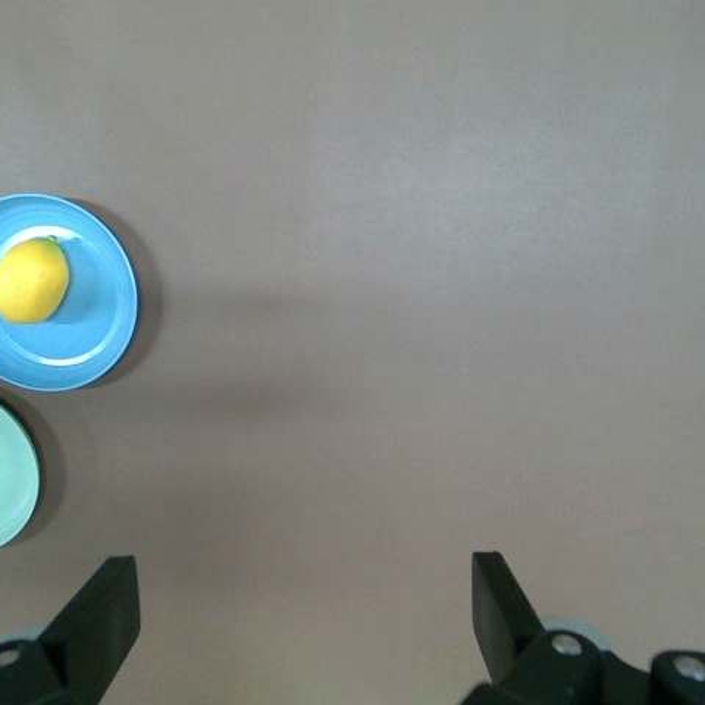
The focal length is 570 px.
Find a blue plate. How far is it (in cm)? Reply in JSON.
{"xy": [68, 351], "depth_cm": 59.8}
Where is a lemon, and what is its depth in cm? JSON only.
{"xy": [28, 279], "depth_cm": 52.8}
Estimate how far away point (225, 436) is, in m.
0.617
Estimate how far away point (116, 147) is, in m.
0.566
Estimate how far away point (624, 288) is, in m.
0.569
